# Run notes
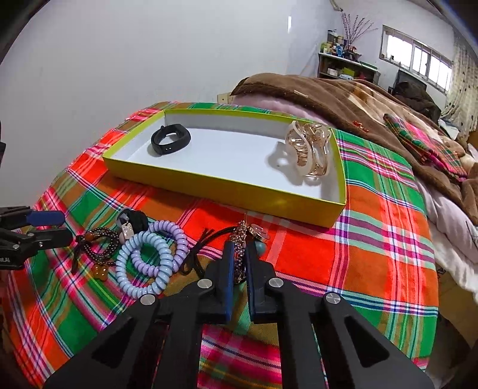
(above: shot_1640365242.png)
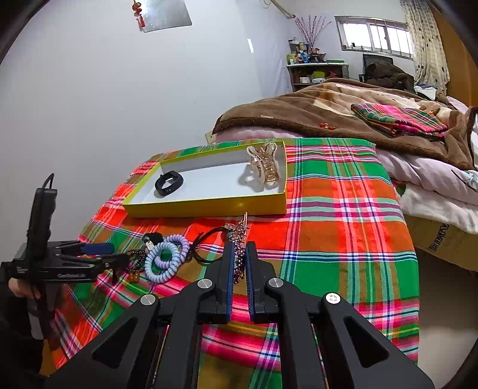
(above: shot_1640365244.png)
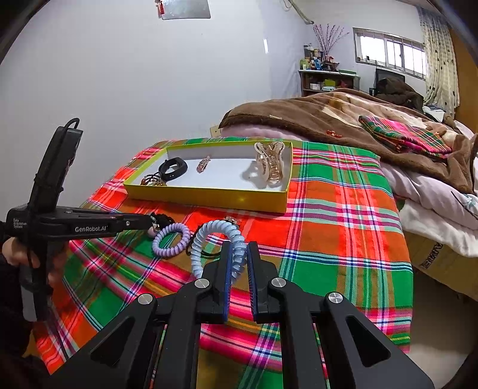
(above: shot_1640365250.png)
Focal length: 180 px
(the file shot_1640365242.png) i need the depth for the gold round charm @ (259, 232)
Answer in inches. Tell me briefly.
Depth: 5.5in.
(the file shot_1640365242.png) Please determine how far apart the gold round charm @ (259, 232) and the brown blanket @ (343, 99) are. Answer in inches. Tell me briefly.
22.9in
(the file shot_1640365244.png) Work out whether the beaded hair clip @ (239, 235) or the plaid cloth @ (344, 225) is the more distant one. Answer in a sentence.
The plaid cloth is farther.
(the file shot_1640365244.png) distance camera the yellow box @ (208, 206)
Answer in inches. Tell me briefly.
9.4in from the camera.
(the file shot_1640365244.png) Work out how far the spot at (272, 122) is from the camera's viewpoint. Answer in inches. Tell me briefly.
19.3in or so.
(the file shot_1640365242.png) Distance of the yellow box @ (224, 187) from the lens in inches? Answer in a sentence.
I'd estimate 6.1in.
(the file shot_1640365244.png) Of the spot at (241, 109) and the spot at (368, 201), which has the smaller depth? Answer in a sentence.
The nearer one is the spot at (368, 201).
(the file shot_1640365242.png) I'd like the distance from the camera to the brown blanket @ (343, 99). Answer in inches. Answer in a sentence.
It's 18.1in away.
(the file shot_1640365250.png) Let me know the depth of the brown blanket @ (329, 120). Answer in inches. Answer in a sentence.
That's 21.7in.
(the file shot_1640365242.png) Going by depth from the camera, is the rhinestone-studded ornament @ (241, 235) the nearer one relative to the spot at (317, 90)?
Yes
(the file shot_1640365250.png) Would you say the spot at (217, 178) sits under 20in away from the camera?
Yes
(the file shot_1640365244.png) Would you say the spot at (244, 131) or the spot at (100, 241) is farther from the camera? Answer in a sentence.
The spot at (244, 131) lies farther out.
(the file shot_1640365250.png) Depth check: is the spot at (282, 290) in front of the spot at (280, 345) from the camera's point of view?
Yes
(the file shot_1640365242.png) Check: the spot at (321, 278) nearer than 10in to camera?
Yes
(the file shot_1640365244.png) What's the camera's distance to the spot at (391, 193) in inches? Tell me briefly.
Approximately 7.6in.
